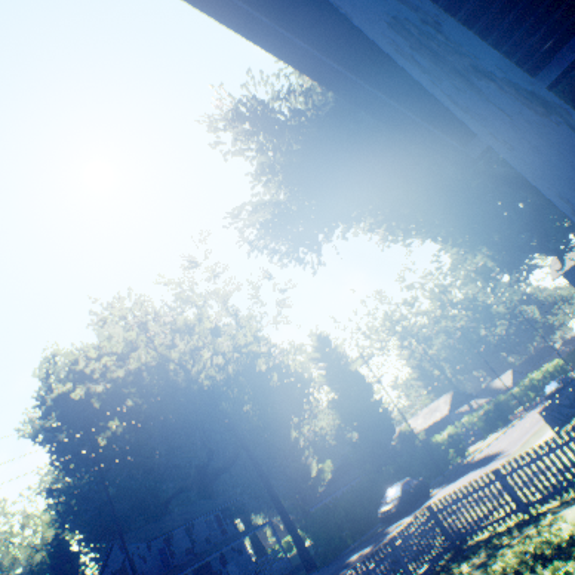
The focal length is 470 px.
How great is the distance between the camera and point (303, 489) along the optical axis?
77.7 meters

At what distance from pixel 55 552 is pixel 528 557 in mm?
66765

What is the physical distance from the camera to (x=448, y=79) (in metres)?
1.41

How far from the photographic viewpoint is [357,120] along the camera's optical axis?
85.3ft

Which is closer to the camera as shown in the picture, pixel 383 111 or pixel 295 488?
pixel 383 111

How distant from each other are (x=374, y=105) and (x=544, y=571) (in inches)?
365

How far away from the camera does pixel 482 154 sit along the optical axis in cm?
437

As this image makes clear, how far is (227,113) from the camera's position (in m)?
29.6

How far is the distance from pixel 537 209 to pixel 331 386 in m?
29.8

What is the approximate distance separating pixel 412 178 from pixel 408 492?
20042 millimetres

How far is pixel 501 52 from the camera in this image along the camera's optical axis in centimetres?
342

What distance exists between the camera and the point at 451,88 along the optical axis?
1.41m

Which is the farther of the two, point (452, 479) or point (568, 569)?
point (452, 479)

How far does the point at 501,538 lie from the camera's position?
42.4 feet

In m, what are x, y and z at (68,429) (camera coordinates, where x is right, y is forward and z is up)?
(-28.48, 61.34, -18.00)

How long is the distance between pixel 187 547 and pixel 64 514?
1145 inches

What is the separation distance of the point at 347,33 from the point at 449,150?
1464 mm

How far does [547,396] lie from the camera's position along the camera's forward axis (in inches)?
1521

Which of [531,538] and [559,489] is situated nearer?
[531,538]

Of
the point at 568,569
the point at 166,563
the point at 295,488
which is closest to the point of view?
the point at 568,569

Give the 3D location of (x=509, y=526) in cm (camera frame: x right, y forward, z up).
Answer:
(575, 1357, -619)

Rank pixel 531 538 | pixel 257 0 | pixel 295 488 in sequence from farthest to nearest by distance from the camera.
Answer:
pixel 295 488
pixel 531 538
pixel 257 0

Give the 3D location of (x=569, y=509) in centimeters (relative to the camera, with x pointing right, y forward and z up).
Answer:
(639, 1186, -498)
